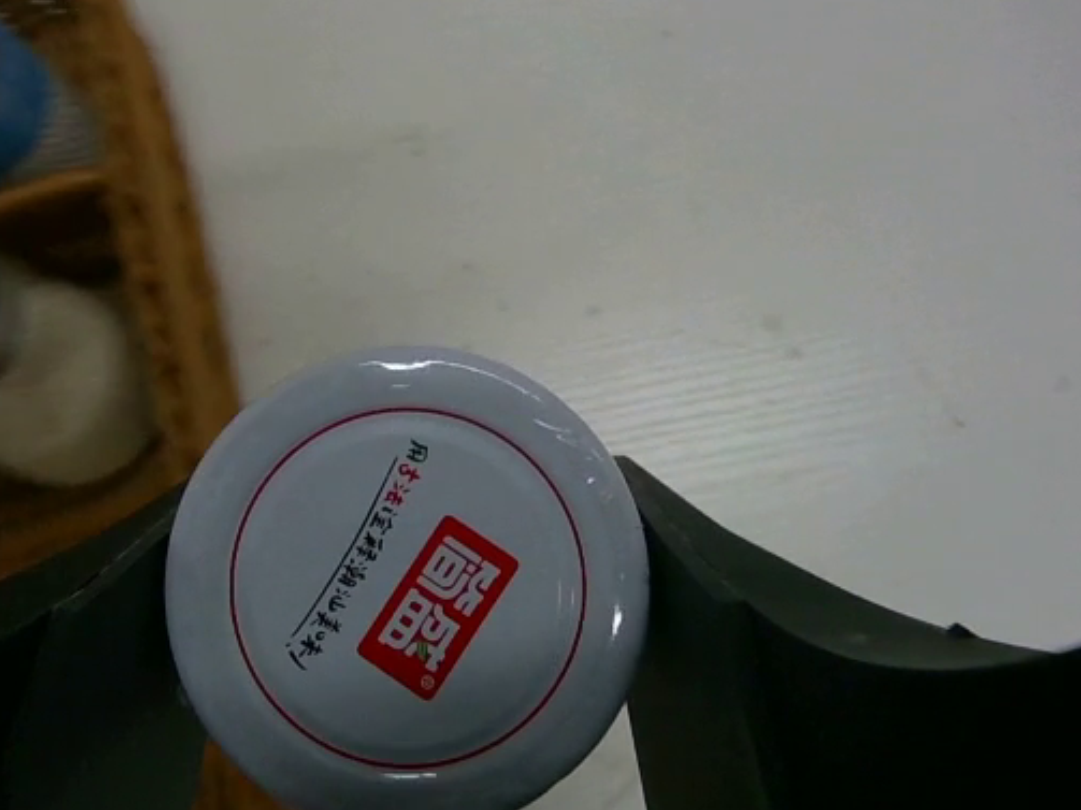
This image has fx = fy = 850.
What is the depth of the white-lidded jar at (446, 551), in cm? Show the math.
True span ≈ 5.7 cm
Edges: (237, 761), (579, 419)
Span in the image = √((579 - 237)² + (761 - 419)²) = 484 px
Distance from the camera = focal length × true span / span in the image = 850 × 5.7 / 484 = 10.0 cm
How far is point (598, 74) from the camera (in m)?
0.321
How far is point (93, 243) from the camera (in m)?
0.282
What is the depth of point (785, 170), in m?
0.305
